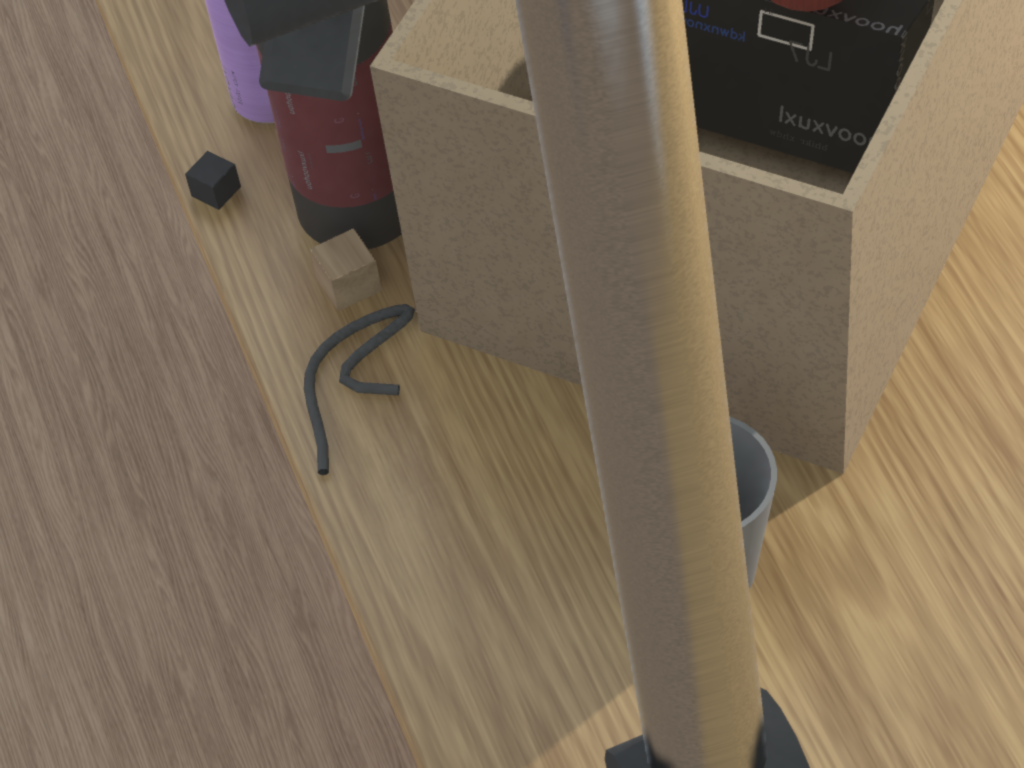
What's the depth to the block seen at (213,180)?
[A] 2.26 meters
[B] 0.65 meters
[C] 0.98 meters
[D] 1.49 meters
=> [D] 1.49 meters
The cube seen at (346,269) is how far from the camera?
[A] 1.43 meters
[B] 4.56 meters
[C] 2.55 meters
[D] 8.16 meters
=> [A] 1.43 meters
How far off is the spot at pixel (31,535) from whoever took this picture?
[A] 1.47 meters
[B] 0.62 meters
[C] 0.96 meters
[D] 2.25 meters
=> [D] 2.25 meters
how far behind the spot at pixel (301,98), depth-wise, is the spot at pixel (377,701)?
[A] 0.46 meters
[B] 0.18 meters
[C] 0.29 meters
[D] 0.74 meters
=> [D] 0.74 meters
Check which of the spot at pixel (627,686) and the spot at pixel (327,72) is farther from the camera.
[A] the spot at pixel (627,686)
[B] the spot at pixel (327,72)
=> [A] the spot at pixel (627,686)
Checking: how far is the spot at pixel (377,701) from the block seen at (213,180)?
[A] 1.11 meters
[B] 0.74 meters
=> [B] 0.74 meters
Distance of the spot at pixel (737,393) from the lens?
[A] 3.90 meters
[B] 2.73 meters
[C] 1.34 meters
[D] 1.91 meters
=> [C] 1.34 meters
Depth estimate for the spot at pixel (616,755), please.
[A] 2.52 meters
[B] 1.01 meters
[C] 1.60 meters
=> [B] 1.01 meters
